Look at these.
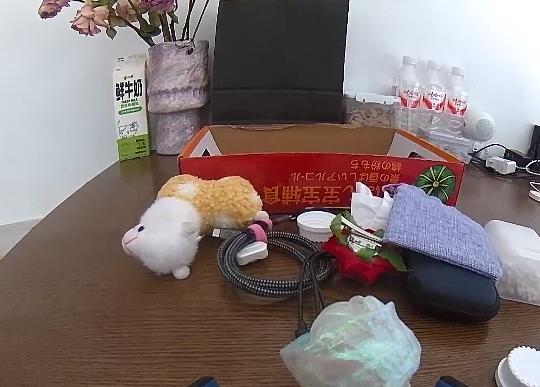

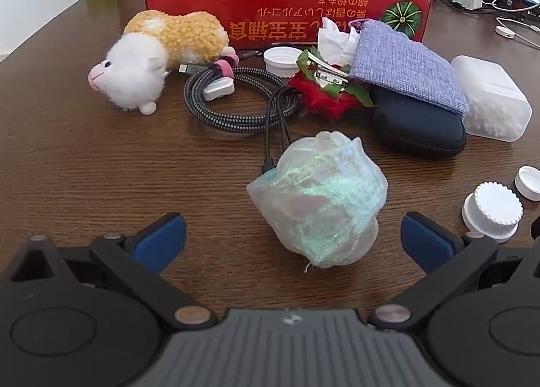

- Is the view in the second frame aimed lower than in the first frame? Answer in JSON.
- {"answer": "yes"}
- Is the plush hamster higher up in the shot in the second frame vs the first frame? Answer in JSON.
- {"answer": "yes"}
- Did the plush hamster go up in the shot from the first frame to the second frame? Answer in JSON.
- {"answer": "yes"}
